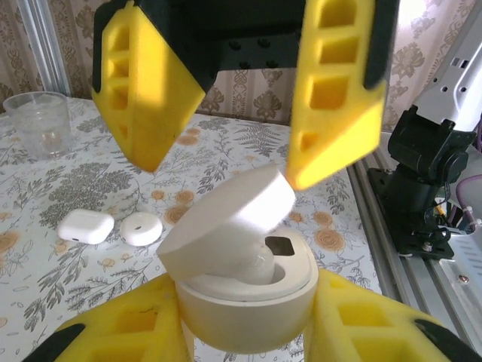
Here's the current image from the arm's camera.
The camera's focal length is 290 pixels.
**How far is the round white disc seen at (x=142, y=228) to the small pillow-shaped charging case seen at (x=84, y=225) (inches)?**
about 2.7 inches

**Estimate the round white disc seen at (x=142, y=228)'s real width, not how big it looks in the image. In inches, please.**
about 1.9 inches

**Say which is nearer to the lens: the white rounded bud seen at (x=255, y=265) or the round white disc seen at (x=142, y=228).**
the white rounded bud

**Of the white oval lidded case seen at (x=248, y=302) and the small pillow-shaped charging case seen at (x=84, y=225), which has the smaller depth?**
the white oval lidded case

